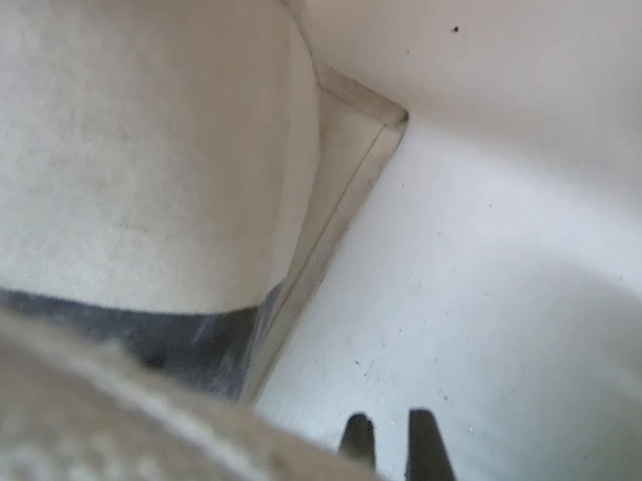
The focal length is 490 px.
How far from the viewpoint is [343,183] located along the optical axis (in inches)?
10.32

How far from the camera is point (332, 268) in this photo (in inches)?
10.33

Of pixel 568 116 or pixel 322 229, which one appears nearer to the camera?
pixel 568 116

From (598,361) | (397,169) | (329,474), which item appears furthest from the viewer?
(397,169)

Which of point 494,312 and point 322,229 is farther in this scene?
point 322,229

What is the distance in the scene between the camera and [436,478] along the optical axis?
0.256 ft

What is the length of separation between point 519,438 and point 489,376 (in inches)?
1.10

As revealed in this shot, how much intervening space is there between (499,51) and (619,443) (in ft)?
0.600

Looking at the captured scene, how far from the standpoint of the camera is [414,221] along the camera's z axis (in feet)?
0.816

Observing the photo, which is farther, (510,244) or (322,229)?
(322,229)

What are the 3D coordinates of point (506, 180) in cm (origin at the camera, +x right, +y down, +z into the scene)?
(9.4, -2.8, 23.4)

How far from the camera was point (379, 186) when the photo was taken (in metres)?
0.256

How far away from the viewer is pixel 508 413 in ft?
0.755

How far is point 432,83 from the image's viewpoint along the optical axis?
9.79 inches

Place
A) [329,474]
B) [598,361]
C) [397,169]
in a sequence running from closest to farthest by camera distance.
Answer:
[329,474]
[598,361]
[397,169]

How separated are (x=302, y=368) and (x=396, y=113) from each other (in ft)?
0.437

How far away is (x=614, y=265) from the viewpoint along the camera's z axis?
0.215 meters

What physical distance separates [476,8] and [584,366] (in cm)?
17.7

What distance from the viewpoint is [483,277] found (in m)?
0.236

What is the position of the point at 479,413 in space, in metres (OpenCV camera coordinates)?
(0.076, 0.075, 0.235)

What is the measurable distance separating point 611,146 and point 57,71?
22.7 centimetres

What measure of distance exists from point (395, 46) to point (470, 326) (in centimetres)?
14.4

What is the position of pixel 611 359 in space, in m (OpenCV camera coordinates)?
(0.133, 0.050, 0.215)
